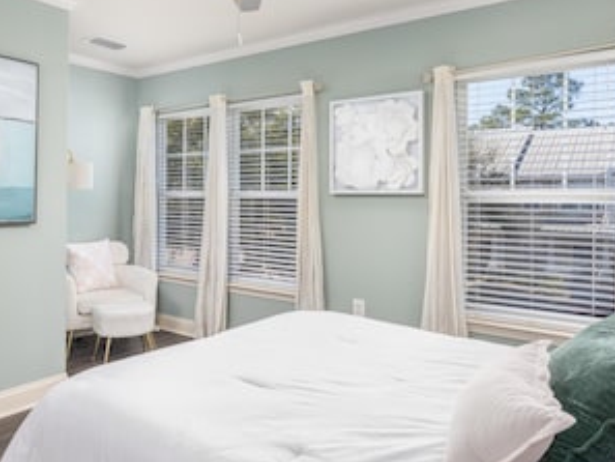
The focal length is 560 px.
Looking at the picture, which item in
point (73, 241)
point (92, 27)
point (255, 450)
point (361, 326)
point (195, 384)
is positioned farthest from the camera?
point (73, 241)

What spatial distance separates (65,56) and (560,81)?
10.5 feet

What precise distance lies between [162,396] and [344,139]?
9.73ft

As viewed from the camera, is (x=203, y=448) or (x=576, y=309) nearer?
(x=203, y=448)

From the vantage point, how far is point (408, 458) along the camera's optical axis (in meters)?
1.46

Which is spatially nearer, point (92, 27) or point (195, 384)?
point (195, 384)

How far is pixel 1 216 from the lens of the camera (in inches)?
128

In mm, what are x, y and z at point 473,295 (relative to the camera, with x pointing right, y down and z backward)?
(1069, 410, -3928)

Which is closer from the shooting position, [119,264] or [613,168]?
[613,168]

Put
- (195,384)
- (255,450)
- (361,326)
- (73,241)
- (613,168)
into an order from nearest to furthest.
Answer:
(255,450) → (195,384) → (361,326) → (613,168) → (73,241)

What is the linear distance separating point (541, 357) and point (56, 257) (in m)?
3.09

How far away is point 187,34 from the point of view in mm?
4416

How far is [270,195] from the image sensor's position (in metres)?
4.87

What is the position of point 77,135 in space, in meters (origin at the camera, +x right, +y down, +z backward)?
(-2.23, -0.92, -5.07)

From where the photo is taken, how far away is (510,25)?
3.67 m

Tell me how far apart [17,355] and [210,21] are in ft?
8.97

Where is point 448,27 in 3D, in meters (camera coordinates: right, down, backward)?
(0.94, -1.41, -3.89)

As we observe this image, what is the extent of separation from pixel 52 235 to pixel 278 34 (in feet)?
7.89

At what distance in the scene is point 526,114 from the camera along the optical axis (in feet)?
12.1

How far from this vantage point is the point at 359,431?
5.22ft

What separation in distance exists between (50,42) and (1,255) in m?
1.44

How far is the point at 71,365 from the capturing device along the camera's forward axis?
4.42m

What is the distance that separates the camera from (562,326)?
3.63 metres
